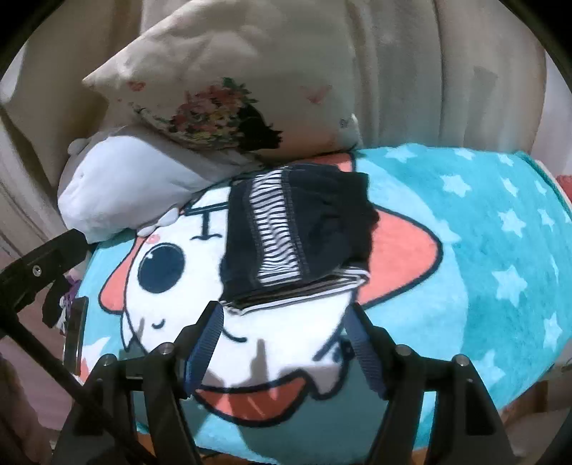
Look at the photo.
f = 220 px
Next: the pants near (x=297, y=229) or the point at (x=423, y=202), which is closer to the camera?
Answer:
Should be the pants near (x=297, y=229).
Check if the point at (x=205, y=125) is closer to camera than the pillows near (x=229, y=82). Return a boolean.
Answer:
false
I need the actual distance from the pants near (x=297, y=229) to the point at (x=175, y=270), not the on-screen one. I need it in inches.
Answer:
7.2 inches or so.
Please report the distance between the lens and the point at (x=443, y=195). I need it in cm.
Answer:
Depth: 23.9 centimeters.
